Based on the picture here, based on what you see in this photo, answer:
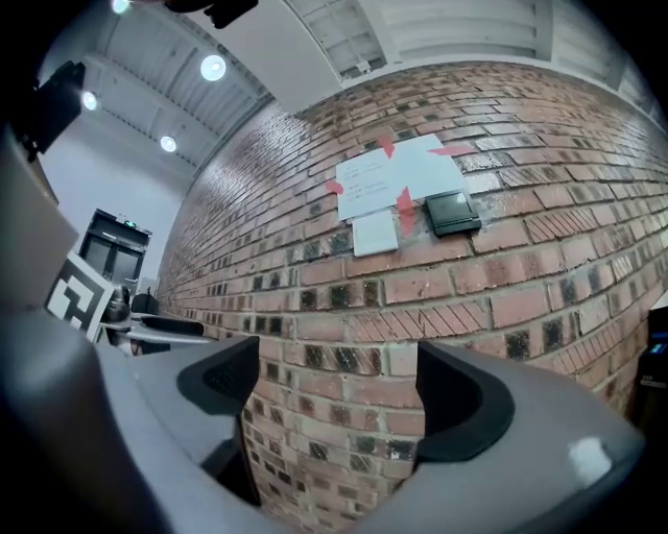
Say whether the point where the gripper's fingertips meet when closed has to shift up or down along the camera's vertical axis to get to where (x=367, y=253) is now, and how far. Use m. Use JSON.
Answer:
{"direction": "up", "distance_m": 0.072}

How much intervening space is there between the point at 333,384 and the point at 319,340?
0.09 metres

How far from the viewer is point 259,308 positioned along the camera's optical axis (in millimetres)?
419

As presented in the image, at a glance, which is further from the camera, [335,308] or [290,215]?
[290,215]

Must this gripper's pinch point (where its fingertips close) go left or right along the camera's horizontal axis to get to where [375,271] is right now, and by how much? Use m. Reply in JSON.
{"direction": "right", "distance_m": 0.082}

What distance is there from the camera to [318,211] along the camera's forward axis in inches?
16.24

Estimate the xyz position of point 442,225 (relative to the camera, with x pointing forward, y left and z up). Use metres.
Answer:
(0.244, -0.188, 0.067)

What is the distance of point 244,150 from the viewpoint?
3.709 feet

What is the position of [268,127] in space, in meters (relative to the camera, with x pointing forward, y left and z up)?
(1.039, 0.568, 1.160)

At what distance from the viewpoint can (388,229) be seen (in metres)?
0.30

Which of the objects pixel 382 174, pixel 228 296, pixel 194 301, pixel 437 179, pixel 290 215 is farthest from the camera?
pixel 194 301

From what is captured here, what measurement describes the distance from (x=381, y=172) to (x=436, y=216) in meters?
0.19

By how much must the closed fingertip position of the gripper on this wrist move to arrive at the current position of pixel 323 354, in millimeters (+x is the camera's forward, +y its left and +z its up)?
(187, 18, -130)

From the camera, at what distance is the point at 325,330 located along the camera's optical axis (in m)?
0.31

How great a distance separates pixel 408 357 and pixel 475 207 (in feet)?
0.98

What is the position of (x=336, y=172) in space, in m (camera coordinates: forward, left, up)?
(0.428, -0.003, 0.268)

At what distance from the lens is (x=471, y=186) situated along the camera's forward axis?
24.2cm

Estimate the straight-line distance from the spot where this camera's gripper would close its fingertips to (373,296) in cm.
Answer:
19.2

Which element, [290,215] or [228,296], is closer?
[290,215]

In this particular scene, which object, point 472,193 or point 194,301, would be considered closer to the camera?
point 472,193

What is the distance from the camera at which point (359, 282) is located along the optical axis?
303 millimetres

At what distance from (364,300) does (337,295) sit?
0.190 feet

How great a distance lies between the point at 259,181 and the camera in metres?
0.68

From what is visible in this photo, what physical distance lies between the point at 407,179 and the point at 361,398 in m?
0.46

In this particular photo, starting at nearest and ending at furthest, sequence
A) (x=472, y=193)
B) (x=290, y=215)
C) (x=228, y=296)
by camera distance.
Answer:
(x=472, y=193) → (x=290, y=215) → (x=228, y=296)

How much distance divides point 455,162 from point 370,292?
0.35 metres

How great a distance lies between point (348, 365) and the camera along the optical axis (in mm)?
264
